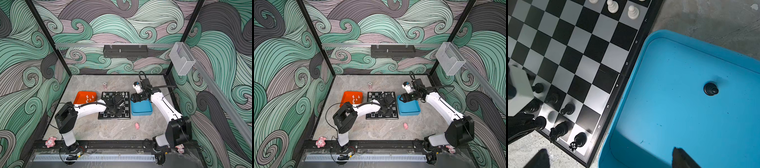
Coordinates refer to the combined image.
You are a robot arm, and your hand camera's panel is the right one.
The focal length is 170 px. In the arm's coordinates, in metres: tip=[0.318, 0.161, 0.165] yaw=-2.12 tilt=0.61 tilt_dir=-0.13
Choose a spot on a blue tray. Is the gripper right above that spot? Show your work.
Blue tray: at (725, 148)
Where the gripper would land: (636, 108)
Offset right in the image ≈ 0.111 m
Offset up in the image ≈ -0.041 m
Image right, in the arm's axes = (cos(yaw), sin(yaw)) = (cos(-2.12), sin(-2.12)) = (-0.522, -0.853)
Image up, in the arm's axes = (-sin(yaw), cos(yaw)) = (0.853, -0.522)
Move = offset right * image right + offset up * image up = 0.111 * (-0.522, -0.853) + (-0.041) * (0.853, -0.522) = (-0.093, -0.073) m
Target = tip + move = (0.318, 0.161) + (-0.093, -0.073) = (0.225, 0.088) m
Distance to move = sqrt((-0.093)^2 + (-0.073)^2) = 0.118 m
Lined up (within 0.02 m)? 0.118 >= 0.02, so no
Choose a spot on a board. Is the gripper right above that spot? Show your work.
Board: at (571, 46)
Where the gripper would land: (636, 108)
Offset right in the image ≈ -0.100 m
Offset up in the image ≈ 0.089 m
Image right, in the arm's axes = (cos(yaw), sin(yaw)) = (cos(-2.12), sin(-2.12)) = (-0.522, -0.853)
Image up, in the arm's axes = (-sin(yaw), cos(yaw)) = (0.853, -0.522)
Move = offset right * image right + offset up * image up = -0.100 * (-0.522, -0.853) + 0.089 * (0.853, -0.522) = (0.128, 0.039) m
Target = tip + move = (0.318, 0.161) + (0.128, 0.039) = (0.446, 0.200) m
Distance to move = sqrt(0.128^2 + 0.039^2) = 0.134 m
Lined up (within 0.02 m)? 0.134 >= 0.02, so no
